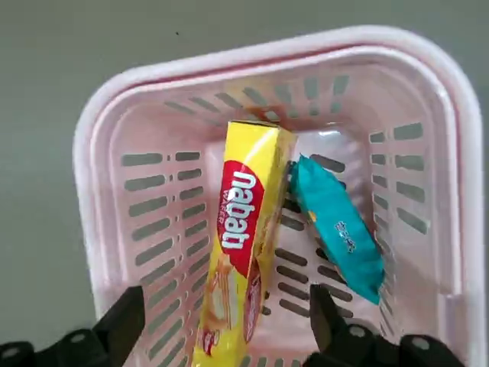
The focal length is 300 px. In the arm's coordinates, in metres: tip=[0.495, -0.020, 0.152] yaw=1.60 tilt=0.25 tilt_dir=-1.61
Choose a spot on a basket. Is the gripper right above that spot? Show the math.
Basket: at (377, 103)
Spot straight below the gripper: (255, 250)
Error right in the picture ≈ 0.079 m
Error up in the picture ≈ 0.101 m
Picture right, in the arm's axes = (cos(yaw), sin(yaw)) = (cos(1.60), sin(1.60)) = (-0.029, 1.000)
Picture up, in the arm's axes = (-sin(yaw), cos(yaw)) = (-1.000, -0.029)
Move = error right · picture right + error up · picture up = 0.079 · (-0.029, 1.000) + 0.101 · (-1.000, -0.029) = (-0.103, 0.076) m
Goal = tip + move = (0.495, -0.020) + (-0.103, 0.076) = (0.392, 0.056) m
Distance to move = √((-0.103)² + 0.076²) = 0.128 m
Lined up (within 0.02 m)? 0.128 ≥ 0.02, so no
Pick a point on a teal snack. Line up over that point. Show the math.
Teal snack: at (323, 199)
Spot straight below the gripper: (255, 250)
Error right in the picture ≈ 0.048 m
Error up in the picture ≈ 0.034 m
Picture right, in the arm's axes = (cos(yaw), sin(yaw)) = (cos(1.60), sin(1.60)) = (-0.029, 1.000)
Picture up, in the arm's axes = (-sin(yaw), cos(yaw)) = (-1.000, -0.029)
Move = error right · picture right + error up · picture up = 0.048 · (-0.029, 1.000) + 0.034 · (-1.000, -0.029) = (-0.035, 0.047) m
Goal = tip + move = (0.495, -0.020) + (-0.035, 0.047) = (0.460, 0.027) m
Distance to move = √((-0.035)² + 0.047²) = 0.059 m
Already lined up (within 0.02 m)? 0.059 ≥ 0.02, so no
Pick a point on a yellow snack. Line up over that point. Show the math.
Yellow snack: at (258, 147)
Spot straight below the gripper: (255, 250)
Error right in the picture ≈ 0.004 m
Error up in the picture ≈ 0.075 m
Picture right, in the arm's axes = (cos(yaw), sin(yaw)) = (cos(1.60), sin(1.60)) = (-0.029, 1.000)
Picture up, in the arm's axes = (-sin(yaw), cos(yaw)) = (-1.000, -0.029)
Move = error right · picture right + error up · picture up = 0.004 · (-0.029, 1.000) + 0.075 · (-1.000, -0.029) = (-0.075, 0.002) m
Goal = tip + move = (0.495, -0.020) + (-0.075, 0.002) = (0.420, -0.018) m
Distance to move = √((-0.075)² + 0.002²) = 0.075 m
Already lined up (within 0.02 m)? 0.075 ≥ 0.02, so no
